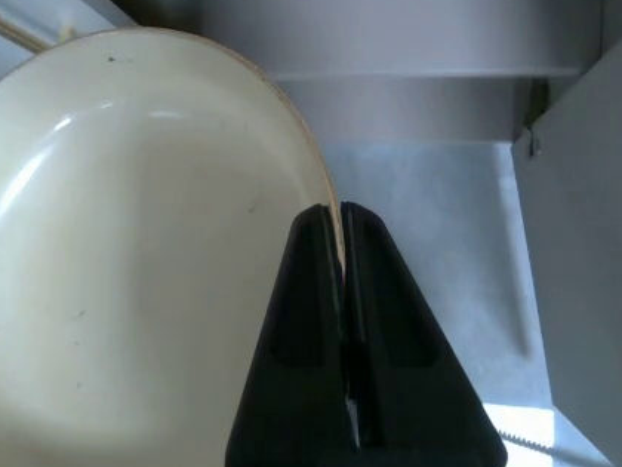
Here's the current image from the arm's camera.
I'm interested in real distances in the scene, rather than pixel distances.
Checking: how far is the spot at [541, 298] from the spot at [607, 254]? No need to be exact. 27 cm
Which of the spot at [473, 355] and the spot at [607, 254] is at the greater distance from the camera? the spot at [473, 355]
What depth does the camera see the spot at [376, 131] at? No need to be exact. 77 cm
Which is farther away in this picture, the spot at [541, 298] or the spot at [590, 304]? the spot at [541, 298]
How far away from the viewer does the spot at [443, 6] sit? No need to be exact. 49 cm
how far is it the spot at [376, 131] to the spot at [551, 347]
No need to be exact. 40 cm
